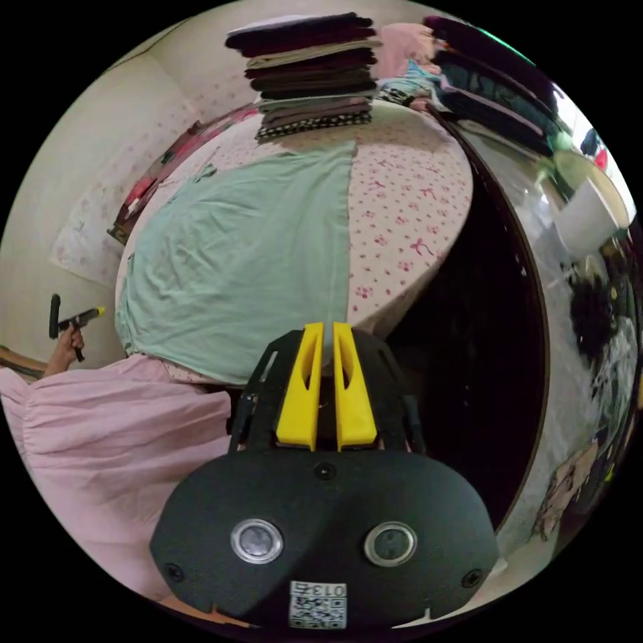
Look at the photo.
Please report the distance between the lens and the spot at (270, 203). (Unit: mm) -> Somewhere near 318mm.
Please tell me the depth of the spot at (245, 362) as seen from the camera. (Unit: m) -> The camera is 0.25m from the spot at (245, 362).
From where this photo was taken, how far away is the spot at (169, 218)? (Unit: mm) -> The camera is 432mm from the spot at (169, 218).
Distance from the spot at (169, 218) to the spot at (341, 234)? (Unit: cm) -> ~59cm
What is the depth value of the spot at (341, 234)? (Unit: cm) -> Depth: 26cm.
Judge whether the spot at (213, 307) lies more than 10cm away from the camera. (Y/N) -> Y
